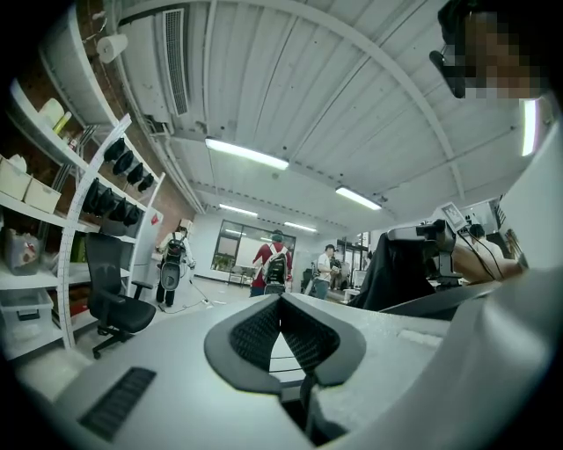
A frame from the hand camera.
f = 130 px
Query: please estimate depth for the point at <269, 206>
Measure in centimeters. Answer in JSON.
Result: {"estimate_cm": 423.3}
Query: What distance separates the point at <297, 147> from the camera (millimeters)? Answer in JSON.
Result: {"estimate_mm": 1925}
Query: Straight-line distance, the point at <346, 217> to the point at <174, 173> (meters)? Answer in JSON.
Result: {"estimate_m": 4.883}
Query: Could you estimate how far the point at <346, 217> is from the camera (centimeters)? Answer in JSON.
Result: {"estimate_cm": 414.7}
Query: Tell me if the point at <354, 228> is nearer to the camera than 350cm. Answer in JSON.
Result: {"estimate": false}
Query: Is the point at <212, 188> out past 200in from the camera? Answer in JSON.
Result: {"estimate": false}
